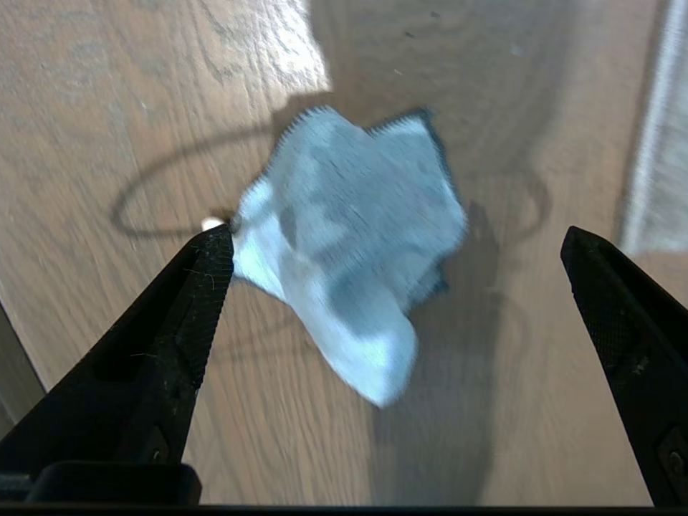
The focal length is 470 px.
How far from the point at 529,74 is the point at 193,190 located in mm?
195

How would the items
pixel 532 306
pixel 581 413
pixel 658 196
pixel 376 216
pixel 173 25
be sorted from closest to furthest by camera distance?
pixel 376 216 < pixel 173 25 < pixel 658 196 < pixel 532 306 < pixel 581 413

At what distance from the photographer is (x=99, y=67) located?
243 mm

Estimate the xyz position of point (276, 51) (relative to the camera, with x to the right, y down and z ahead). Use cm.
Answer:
(-3.4, -10.4, 23.9)

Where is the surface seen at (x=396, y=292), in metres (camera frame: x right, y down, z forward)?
(0.028, 0.019, 0.244)

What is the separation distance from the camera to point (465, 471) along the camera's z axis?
0.390 metres

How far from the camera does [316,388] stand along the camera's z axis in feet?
1.147

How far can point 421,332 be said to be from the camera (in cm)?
32.2

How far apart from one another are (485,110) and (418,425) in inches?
9.54

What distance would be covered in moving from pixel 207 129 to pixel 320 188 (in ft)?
0.291

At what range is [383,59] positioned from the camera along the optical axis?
9.38 inches

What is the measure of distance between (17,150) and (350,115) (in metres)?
0.185

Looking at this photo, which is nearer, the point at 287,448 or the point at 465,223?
the point at 465,223

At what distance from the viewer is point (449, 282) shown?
0.302 metres

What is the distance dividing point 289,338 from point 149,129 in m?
0.158

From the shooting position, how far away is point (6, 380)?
31.4 centimetres

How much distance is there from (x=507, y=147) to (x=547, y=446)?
0.257m

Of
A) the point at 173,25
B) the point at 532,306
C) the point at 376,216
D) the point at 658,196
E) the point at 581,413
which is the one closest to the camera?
the point at 376,216

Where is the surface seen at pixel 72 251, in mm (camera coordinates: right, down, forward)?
(-167, -4, 294)

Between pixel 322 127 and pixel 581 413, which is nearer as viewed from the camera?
pixel 322 127

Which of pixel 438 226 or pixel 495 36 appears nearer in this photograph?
pixel 495 36

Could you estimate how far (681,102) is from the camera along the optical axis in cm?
23.8

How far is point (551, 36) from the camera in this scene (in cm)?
23.0
